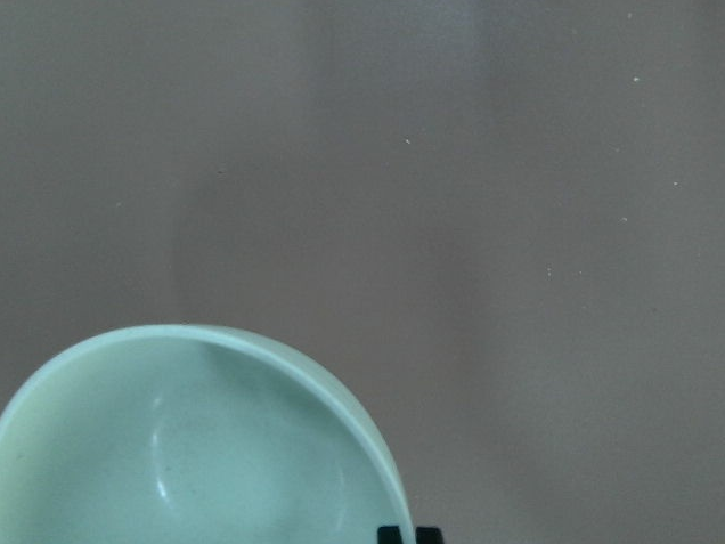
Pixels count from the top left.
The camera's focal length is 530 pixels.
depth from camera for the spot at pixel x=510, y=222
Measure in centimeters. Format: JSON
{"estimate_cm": 32.1}
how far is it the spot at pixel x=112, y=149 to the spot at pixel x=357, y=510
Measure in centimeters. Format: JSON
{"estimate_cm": 29.1}
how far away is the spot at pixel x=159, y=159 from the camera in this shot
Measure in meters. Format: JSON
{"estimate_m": 0.357}
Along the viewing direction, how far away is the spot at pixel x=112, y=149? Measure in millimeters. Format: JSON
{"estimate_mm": 363}
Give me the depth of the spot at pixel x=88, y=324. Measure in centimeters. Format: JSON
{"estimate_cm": 37.2}
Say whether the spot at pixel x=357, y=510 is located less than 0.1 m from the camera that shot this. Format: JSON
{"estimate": false}
